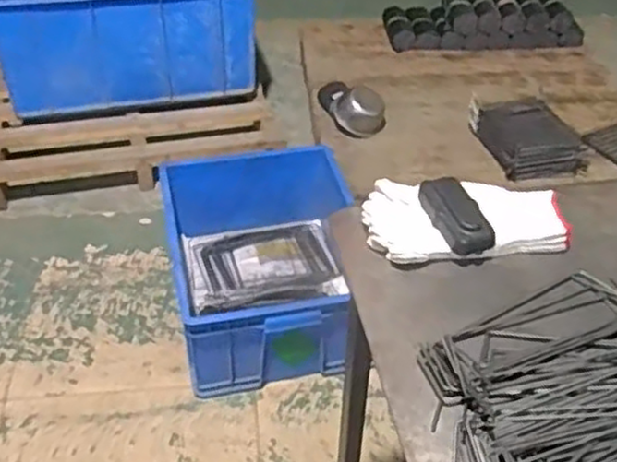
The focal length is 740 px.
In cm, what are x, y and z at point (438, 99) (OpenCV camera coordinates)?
(38.7, -39.3, 218.8)

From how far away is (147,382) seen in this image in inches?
60.86

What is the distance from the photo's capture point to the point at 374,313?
715mm

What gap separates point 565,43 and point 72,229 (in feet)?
5.56

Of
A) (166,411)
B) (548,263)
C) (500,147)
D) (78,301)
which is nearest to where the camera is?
(548,263)

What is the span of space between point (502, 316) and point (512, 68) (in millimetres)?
1762

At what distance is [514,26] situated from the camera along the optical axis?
2403 mm

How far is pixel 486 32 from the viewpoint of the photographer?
241.4 cm

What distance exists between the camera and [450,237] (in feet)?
2.52

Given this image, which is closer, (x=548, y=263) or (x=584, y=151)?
(x=548, y=263)

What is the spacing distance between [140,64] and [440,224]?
58.90 inches

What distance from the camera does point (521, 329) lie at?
70.2 centimetres

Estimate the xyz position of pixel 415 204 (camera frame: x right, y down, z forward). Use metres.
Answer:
(0.120, -0.030, 0.828)

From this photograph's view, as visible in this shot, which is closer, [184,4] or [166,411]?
[166,411]

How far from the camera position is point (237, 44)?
2094 millimetres

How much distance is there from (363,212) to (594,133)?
142.0cm

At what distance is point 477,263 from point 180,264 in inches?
36.36

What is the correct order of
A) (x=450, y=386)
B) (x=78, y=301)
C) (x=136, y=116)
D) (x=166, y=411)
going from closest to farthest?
(x=450, y=386) → (x=166, y=411) → (x=78, y=301) → (x=136, y=116)

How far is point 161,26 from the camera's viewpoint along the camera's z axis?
200.6 centimetres

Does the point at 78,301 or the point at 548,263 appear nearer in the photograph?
the point at 548,263

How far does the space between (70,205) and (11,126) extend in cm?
37.0

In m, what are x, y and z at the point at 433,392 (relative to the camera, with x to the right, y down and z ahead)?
(0.110, 0.142, 0.644)

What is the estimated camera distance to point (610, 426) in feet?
1.97
